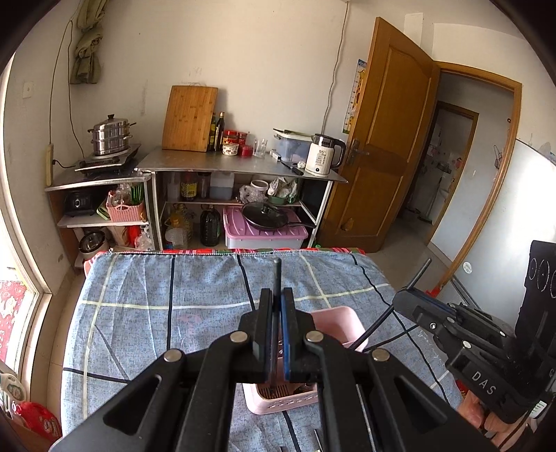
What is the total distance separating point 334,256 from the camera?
588mm

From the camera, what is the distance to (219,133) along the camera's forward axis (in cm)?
122.8

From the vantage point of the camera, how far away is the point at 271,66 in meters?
1.08

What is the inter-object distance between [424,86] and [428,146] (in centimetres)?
194.1

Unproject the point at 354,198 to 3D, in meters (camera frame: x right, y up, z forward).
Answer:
(0.589, 0.300, 1.486)

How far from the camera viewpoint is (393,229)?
2.58 meters

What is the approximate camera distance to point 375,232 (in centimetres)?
180.6

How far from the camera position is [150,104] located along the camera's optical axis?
1.00m

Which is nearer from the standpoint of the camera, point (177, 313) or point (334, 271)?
point (177, 313)

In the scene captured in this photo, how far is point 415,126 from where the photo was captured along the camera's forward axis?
1225mm

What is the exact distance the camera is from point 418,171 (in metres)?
2.67

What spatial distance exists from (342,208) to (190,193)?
3.521ft

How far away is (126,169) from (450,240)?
3289 mm

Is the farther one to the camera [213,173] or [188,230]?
[188,230]

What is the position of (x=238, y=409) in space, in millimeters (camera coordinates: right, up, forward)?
(-53, -249, 238)

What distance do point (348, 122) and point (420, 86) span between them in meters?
0.71

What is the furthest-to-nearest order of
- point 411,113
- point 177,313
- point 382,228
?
point 382,228
point 411,113
point 177,313

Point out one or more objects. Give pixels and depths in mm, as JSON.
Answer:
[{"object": "blue checked tablecloth", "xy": [167, 306], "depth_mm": 359}, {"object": "black chopstick", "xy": [277, 275], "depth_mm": 134}, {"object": "pink utensil holder", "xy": [342, 325], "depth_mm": 273}, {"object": "wooden door", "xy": [389, 139], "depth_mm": 1253}]
